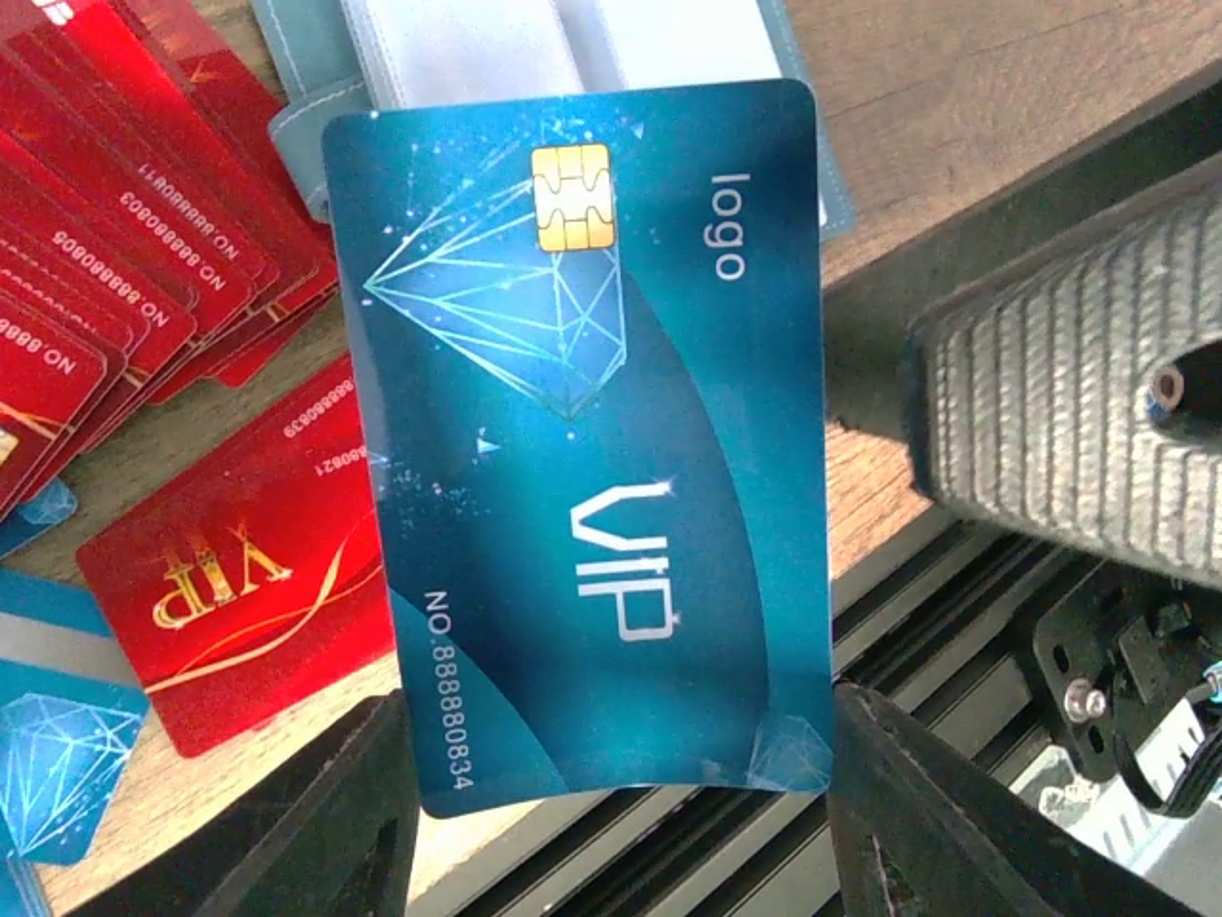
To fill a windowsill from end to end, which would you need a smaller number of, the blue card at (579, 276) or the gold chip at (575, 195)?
The blue card
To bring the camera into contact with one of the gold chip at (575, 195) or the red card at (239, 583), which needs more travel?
The red card
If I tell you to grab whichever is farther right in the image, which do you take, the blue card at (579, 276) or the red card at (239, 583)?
The blue card
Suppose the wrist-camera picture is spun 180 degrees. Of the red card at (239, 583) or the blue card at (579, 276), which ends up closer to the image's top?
The red card
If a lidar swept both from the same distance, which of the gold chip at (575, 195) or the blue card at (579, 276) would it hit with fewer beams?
The gold chip
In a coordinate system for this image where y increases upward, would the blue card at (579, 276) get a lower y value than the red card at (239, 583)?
No
